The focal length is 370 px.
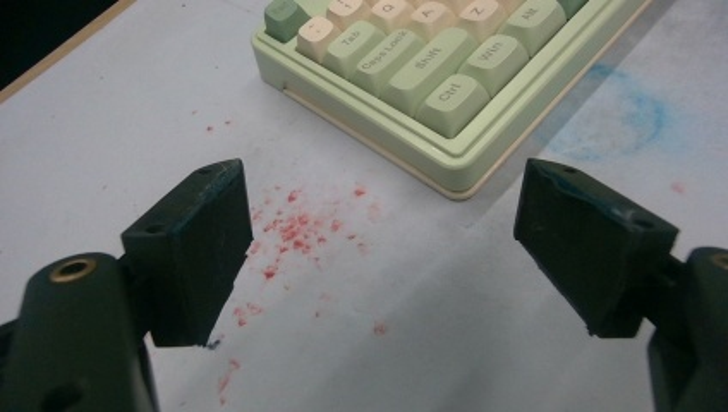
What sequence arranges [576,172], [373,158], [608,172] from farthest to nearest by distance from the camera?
1. [373,158]
2. [608,172]
3. [576,172]

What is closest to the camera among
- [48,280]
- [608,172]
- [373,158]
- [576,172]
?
[48,280]

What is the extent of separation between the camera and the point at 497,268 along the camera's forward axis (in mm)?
127

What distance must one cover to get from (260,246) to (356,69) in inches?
3.35

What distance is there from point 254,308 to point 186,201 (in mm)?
79

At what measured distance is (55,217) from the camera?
0.711 ft

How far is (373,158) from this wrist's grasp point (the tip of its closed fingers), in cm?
6.1

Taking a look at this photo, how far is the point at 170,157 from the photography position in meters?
0.212

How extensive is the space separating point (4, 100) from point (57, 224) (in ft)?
0.772

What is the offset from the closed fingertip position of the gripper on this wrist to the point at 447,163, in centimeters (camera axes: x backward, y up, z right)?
(-2.2, 1.0, 2.4)

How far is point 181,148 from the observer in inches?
8.39

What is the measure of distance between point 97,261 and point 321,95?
12.0 cm

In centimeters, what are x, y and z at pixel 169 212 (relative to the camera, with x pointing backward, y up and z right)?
(-7.6, -0.1, -4.0)

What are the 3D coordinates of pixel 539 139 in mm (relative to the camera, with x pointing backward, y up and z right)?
(-146, 26, 69)

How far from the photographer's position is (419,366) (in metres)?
0.119

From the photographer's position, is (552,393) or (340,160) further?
(340,160)

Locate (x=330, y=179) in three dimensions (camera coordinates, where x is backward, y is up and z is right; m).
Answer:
(-0.168, 0.012, -0.015)

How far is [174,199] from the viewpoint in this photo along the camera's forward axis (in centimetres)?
8.2

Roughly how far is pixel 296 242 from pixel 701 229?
140 mm

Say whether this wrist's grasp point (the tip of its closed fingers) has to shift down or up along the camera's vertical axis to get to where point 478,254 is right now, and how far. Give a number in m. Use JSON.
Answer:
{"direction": "down", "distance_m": 0.022}

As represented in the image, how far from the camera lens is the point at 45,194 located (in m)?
0.232

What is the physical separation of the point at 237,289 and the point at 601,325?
128 mm

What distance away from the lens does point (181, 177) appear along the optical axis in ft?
0.658

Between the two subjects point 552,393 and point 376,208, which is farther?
point 376,208

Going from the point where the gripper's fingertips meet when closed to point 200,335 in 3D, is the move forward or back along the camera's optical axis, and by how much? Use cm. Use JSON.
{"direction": "back", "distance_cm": 3.1}

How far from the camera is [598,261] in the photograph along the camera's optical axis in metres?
0.077
